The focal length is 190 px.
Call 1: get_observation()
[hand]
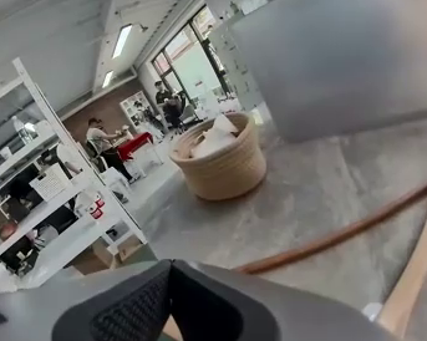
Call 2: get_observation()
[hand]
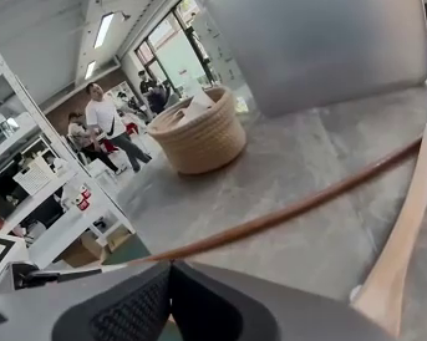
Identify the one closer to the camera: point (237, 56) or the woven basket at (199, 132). woven basket at (199, 132)
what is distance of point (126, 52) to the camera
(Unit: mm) 4086
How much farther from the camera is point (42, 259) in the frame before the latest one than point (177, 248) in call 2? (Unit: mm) 918
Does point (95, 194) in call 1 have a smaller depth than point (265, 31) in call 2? no
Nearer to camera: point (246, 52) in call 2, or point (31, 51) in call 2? point (246, 52) in call 2
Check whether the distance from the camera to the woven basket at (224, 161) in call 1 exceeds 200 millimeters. yes
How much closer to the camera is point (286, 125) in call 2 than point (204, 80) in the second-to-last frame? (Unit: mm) 4252
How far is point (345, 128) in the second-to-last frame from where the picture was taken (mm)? 312
